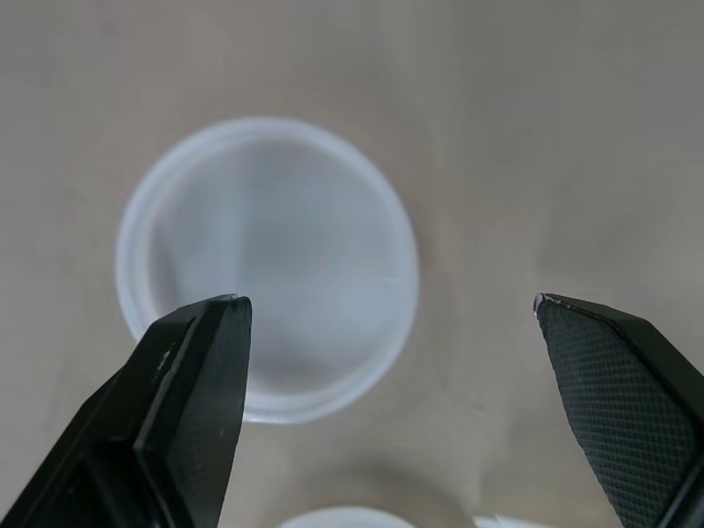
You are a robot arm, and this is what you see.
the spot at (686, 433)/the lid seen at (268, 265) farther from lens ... The lid seen at (268, 265)
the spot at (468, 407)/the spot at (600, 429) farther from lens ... The spot at (468, 407)
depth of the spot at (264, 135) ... 101 mm
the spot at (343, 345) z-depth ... 109 mm
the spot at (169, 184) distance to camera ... 102 mm
